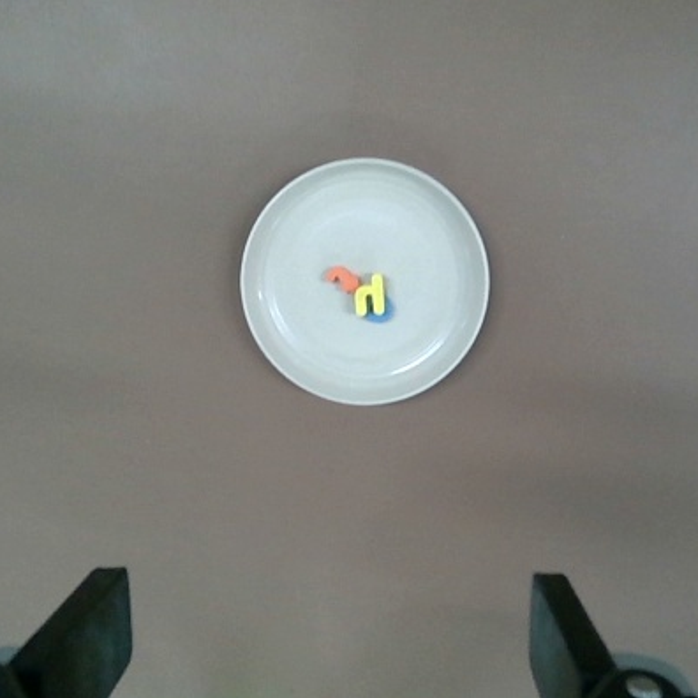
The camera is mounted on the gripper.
fingertip-to-beige plate at pixel (316, 222) displacement (inches; positive means left and up and forward) ... 1.5, 4.3, 15.9
